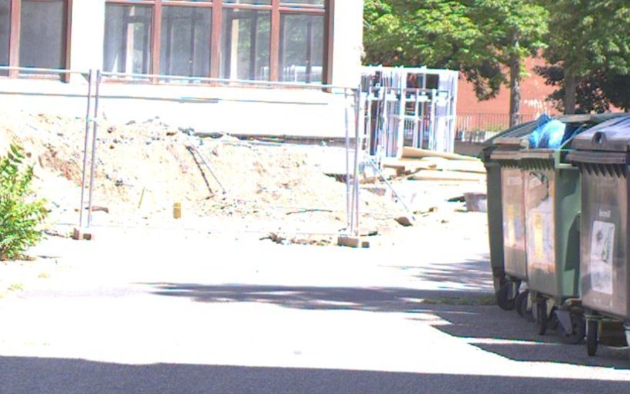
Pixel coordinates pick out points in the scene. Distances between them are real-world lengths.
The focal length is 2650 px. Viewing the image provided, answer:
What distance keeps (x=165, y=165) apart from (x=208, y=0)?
1242 centimetres

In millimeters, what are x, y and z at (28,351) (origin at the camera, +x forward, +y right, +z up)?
(14873, -1607, -859)

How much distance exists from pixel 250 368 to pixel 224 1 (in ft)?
130

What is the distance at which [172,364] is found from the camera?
14.3 metres

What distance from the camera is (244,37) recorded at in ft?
176

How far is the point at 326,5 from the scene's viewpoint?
54.6 metres

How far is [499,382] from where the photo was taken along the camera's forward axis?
14030 mm

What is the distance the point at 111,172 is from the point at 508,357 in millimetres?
25905

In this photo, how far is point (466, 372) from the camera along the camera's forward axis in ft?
47.9

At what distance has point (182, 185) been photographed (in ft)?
131

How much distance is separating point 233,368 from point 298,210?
83.6 feet

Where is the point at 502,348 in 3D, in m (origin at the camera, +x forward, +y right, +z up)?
(16.23, 1.14, -0.91)

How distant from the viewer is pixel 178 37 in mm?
53042

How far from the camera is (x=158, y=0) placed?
52.9 metres

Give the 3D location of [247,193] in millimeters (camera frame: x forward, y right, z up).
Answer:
(40976, -1044, 56)

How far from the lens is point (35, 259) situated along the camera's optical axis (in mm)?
23269
